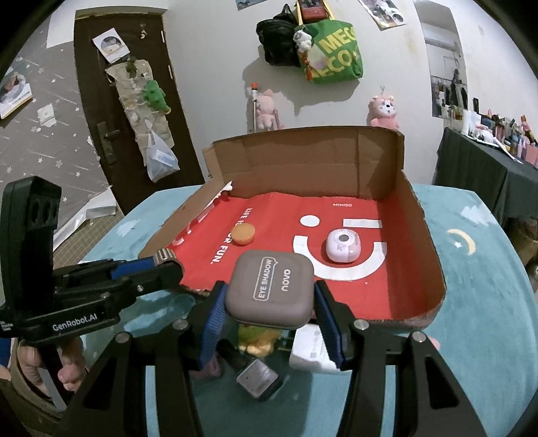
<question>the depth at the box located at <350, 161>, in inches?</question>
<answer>12.8 inches</answer>
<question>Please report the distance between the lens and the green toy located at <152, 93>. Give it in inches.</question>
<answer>35.7 inches</answer>
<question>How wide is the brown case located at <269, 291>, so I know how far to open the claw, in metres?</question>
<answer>0.045 metres</answer>
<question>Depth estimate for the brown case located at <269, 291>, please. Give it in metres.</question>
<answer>0.103 metres</answer>
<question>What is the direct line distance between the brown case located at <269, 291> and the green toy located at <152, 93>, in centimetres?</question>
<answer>141.5 centimetres</answer>
